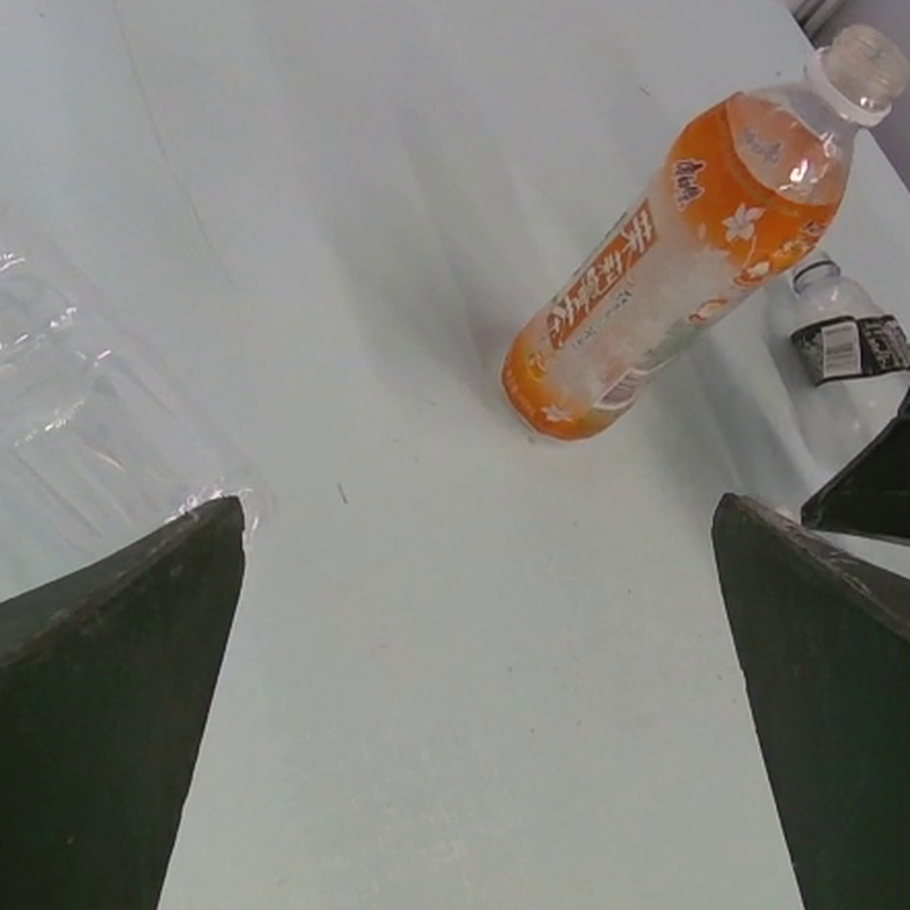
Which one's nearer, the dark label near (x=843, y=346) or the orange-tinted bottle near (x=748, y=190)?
The orange-tinted bottle.
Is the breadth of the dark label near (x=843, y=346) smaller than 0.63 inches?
No.
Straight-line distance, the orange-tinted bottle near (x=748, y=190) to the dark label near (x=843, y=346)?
10.0 inches.
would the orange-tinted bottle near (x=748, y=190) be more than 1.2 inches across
Yes.
